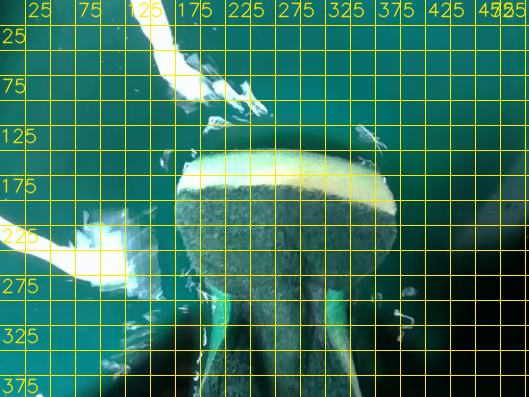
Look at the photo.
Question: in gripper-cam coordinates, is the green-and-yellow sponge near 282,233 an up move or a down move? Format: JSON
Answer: {"answer": "up"}

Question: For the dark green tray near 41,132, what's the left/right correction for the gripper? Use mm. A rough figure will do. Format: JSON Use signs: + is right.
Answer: {"right_mm": -73}

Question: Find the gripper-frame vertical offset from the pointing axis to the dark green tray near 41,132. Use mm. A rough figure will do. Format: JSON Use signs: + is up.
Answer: {"up_mm": 43}

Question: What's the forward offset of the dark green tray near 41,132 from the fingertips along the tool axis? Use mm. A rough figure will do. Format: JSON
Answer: {"answer_mm": 35}

